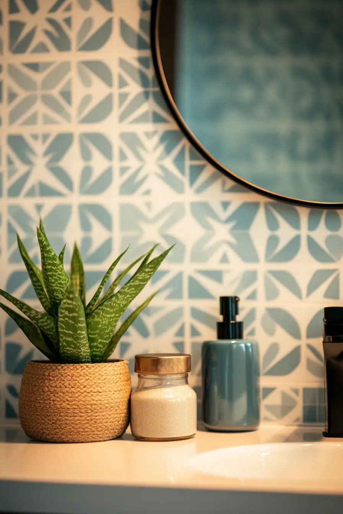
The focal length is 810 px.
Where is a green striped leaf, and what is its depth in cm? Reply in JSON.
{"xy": [116, 308], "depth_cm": 100.8}
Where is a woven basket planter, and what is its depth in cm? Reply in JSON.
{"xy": [74, 401], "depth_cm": 97.9}
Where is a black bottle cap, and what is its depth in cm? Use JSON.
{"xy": [229, 319], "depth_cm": 106.6}
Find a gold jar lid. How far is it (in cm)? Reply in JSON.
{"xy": [162, 364], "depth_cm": 100.2}
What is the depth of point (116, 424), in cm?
100.0
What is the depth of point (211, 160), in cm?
113.1
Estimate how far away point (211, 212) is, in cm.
114.4
